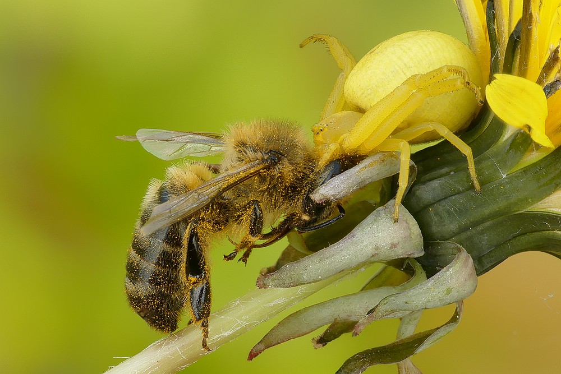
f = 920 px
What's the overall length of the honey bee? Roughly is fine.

14 mm

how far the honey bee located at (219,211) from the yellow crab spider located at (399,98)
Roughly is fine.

12 mm

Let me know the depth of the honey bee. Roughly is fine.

54 mm

